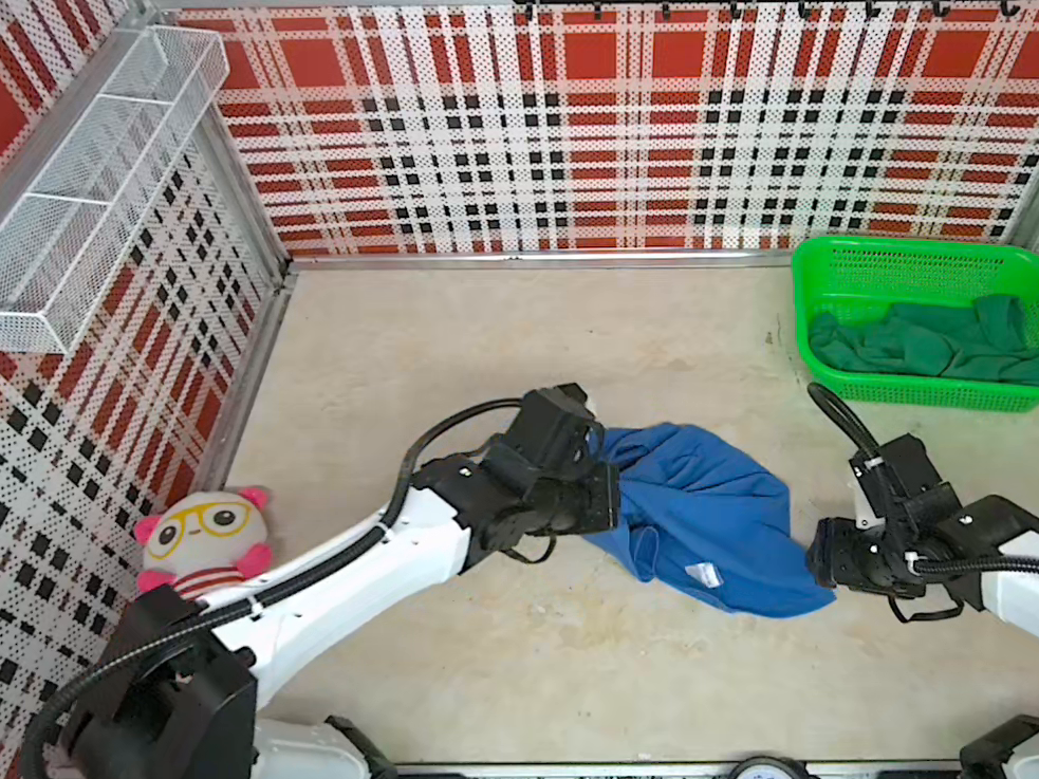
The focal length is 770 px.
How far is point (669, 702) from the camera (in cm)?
82.1
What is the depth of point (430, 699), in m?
0.822
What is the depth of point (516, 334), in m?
1.152
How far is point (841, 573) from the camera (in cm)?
75.3
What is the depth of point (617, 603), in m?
0.891
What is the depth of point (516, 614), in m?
0.883
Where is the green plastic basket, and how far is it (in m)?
(940, 326), 1.147 m
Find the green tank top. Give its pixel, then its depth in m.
(984, 340), 1.109 m
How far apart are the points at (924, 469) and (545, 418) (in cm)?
33.2
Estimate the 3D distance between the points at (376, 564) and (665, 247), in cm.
85.2
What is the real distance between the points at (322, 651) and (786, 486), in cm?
62.8
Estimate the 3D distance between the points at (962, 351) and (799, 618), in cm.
41.7
